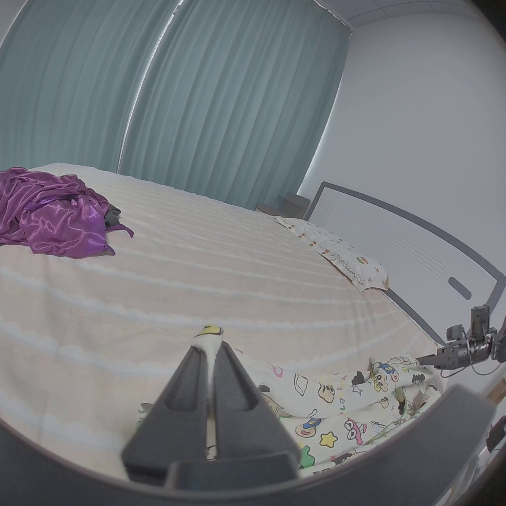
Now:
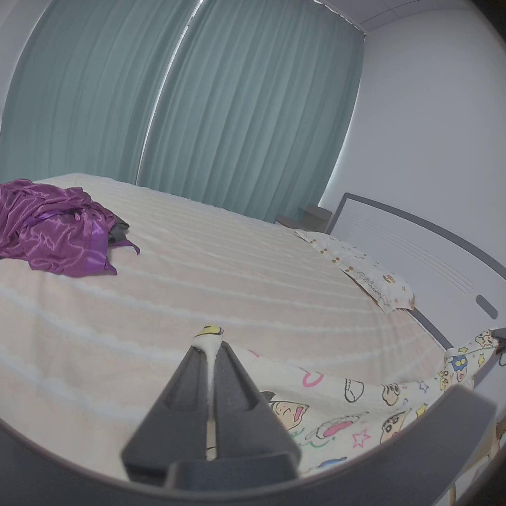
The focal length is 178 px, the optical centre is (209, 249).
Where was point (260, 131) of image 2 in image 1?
[242, 122]
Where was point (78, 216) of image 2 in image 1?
[74, 202]
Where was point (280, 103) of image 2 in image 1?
[263, 94]
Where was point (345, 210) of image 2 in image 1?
[322, 198]
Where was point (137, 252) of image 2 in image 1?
[131, 235]
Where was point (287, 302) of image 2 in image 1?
[268, 277]
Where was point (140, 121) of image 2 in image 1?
[122, 110]
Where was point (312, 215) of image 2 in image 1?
[291, 203]
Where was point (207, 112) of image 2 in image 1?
[190, 102]
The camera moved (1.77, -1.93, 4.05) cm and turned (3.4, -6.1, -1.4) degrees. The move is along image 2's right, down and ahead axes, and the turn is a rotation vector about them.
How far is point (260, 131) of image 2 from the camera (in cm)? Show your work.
In image 1: (242, 122)
Lens distortion: too large to triangulate
Depth by eye ≈ 122.4 cm
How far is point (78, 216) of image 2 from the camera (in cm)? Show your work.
In image 1: (74, 202)
Lens distortion: too large to triangulate
Depth by eye ≈ 30.1 cm
